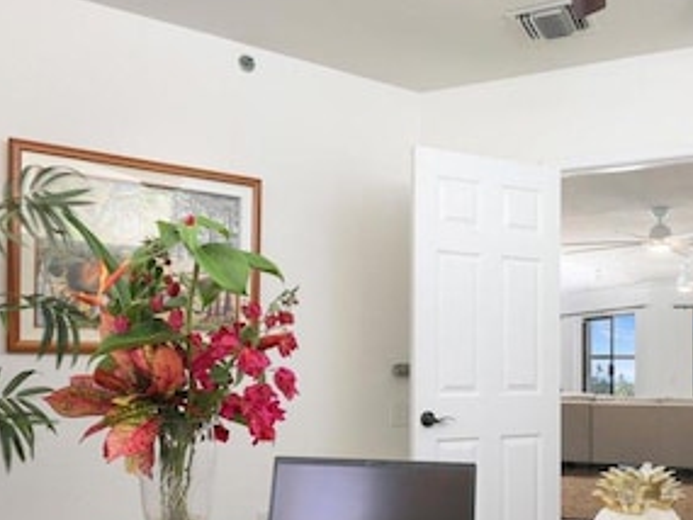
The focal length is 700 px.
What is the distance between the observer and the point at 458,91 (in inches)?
146

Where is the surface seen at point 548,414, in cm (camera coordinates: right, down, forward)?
(96, 74, 318)

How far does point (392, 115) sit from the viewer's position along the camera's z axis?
3.73 meters

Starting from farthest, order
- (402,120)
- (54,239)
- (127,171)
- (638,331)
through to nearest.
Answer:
1. (638,331)
2. (402,120)
3. (127,171)
4. (54,239)

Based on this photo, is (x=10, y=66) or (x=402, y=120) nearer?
(x=10, y=66)

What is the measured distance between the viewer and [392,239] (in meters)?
3.66

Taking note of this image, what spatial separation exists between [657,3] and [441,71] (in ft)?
3.43

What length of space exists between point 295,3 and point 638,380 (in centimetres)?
971

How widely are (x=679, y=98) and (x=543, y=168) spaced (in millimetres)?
649

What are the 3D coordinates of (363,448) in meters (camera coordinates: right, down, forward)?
(0.09, 0.95, 3.40)

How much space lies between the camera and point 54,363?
2773mm

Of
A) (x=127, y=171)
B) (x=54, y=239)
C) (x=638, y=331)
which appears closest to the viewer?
(x=54, y=239)

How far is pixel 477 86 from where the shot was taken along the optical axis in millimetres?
3645

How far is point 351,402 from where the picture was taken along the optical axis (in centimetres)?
341

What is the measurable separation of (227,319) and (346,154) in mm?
2367

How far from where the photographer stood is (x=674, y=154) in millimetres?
3104

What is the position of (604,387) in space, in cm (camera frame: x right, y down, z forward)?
(449, 222, 1161)

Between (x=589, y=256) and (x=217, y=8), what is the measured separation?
6279 millimetres

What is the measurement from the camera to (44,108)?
2912 millimetres

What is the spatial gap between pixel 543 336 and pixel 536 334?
4cm

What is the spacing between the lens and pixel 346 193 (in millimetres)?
3563

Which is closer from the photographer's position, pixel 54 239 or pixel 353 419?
pixel 54 239

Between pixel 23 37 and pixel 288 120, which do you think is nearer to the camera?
pixel 23 37
